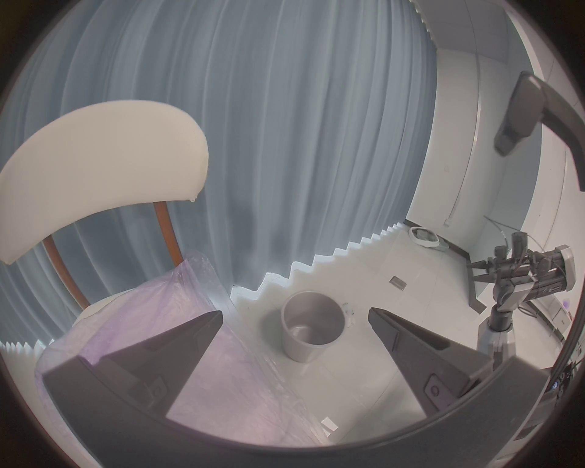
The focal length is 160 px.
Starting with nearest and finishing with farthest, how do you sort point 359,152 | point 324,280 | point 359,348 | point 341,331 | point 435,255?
point 341,331 → point 359,348 → point 359,152 → point 324,280 → point 435,255

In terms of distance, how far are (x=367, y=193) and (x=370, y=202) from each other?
12.7 centimetres

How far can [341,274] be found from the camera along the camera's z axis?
1.030 metres

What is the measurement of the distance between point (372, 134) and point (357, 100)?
0.808 ft

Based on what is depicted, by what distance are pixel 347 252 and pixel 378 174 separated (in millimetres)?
659

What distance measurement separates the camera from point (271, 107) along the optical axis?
1.498 ft

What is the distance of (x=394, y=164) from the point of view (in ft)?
3.540

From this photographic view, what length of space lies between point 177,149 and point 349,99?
76.0 centimetres

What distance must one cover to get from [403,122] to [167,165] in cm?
147.8

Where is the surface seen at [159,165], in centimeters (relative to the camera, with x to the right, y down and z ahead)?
(-20.7, -10.8, 18.8)

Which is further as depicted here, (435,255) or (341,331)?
(435,255)

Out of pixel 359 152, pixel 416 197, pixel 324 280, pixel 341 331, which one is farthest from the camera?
pixel 416 197

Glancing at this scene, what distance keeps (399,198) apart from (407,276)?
83.5cm

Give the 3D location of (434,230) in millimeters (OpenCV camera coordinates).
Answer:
(1933, -51, 1700)

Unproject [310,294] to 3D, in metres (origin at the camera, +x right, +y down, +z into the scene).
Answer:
(0.073, 0.234, 0.587)

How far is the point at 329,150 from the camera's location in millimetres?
684

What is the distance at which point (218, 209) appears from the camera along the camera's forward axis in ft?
1.722

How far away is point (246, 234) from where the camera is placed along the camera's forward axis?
631 mm

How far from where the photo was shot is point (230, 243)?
2.153ft

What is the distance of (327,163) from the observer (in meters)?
0.718

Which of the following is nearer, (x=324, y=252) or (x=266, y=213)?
(x=266, y=213)

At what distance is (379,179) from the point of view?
1.048 metres
